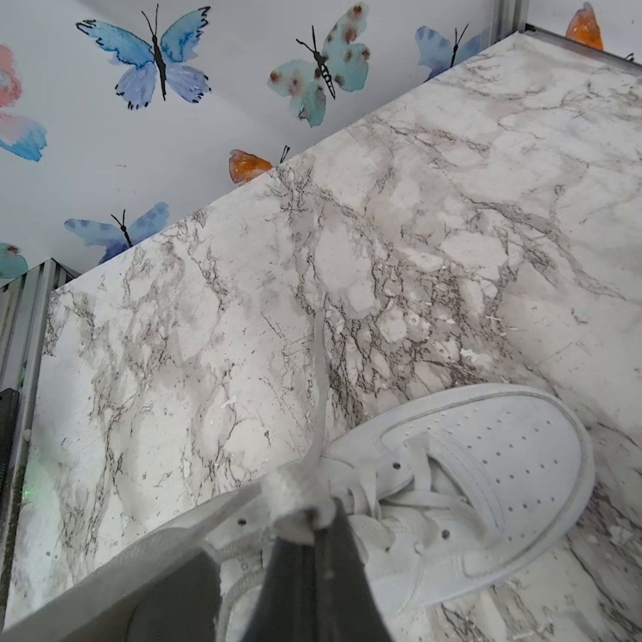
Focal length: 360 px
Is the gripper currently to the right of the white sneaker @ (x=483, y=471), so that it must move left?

No.

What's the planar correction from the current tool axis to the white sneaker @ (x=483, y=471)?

0.083 metres right / 0.047 metres down.

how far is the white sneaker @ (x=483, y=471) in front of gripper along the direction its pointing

0.059 metres.

